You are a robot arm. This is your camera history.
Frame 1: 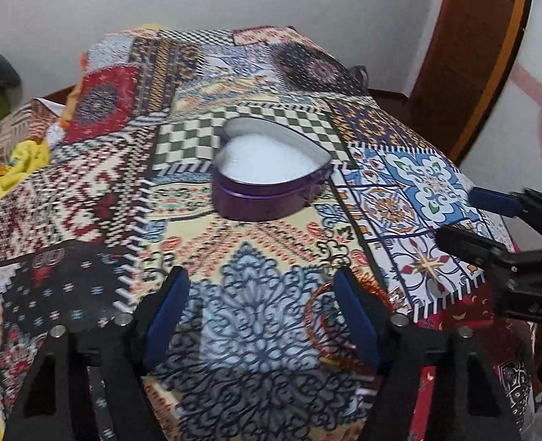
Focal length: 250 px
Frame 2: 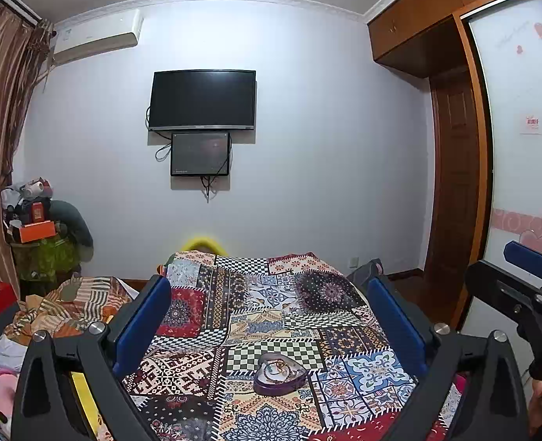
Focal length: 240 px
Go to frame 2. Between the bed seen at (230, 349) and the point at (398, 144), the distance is 205cm.
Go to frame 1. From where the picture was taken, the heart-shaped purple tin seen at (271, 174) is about 19cm away.
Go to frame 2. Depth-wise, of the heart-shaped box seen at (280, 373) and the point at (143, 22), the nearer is the heart-shaped box seen at (280, 373).
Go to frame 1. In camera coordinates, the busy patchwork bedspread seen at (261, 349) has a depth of 13cm.
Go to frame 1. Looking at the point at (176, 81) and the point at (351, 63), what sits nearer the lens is the point at (176, 81).
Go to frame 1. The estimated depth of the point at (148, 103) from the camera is 42cm.
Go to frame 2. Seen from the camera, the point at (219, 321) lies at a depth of 73cm.
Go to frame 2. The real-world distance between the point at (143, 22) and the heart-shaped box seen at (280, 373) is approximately 229cm.
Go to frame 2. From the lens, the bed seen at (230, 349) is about 49cm away.
